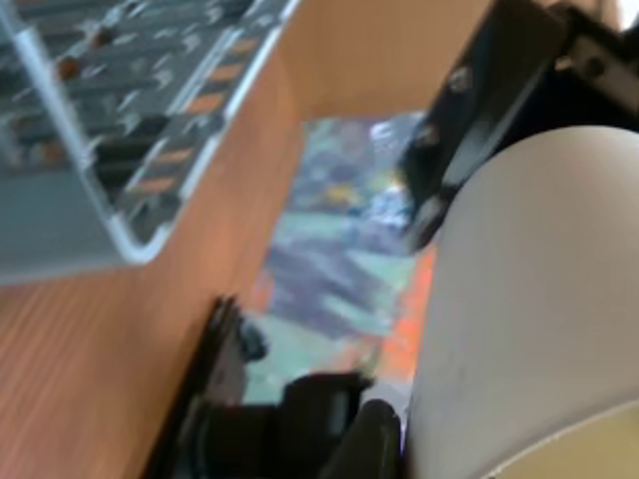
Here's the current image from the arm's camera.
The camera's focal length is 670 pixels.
the spot at (188, 3) depth (from camera) (cm) ... 58.1
the spot at (510, 35) depth estimate (cm) ... 16.4
Distance (the spot at (335, 406), the spot at (498, 295)) (cm) ... 44.8
camera range to the spot at (364, 196) (cm) ... 101.8
